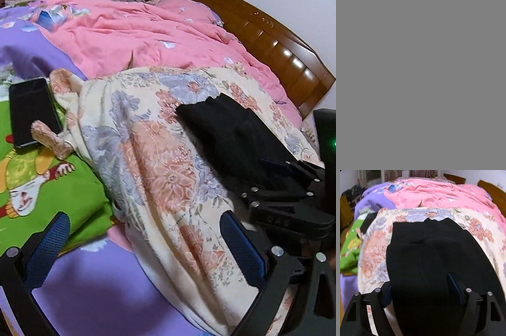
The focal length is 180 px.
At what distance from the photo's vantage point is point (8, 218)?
13.7cm

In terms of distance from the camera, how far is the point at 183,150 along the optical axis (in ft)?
0.676

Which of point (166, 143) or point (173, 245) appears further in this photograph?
point (166, 143)

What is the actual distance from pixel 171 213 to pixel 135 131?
94 mm

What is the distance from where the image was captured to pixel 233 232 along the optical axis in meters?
0.095

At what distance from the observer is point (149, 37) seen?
19.83 inches

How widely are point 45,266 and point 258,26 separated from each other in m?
2.019

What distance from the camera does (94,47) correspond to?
0.326 metres

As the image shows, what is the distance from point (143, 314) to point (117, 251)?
88mm

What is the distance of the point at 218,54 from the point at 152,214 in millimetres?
780

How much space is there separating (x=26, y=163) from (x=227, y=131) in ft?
0.855

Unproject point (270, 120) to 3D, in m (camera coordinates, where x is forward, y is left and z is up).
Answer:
(0.432, -0.284, 0.125)

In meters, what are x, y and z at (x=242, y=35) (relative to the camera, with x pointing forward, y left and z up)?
(1.296, -0.764, 1.236)

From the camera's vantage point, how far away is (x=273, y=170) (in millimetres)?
207

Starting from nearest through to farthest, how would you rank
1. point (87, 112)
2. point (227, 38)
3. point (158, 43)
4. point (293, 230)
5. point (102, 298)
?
1. point (293, 230)
2. point (102, 298)
3. point (87, 112)
4. point (158, 43)
5. point (227, 38)

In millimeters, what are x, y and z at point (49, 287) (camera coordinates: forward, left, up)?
(136, 124, -133)

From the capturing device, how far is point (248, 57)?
110.6 centimetres

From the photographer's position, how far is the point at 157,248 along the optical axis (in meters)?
0.166

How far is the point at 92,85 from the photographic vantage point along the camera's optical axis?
0.224 metres

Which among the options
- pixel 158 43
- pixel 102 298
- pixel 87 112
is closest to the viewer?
pixel 102 298

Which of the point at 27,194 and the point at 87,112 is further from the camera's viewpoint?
the point at 87,112

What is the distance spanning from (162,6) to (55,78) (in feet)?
4.477

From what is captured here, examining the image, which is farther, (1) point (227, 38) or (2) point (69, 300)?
(1) point (227, 38)
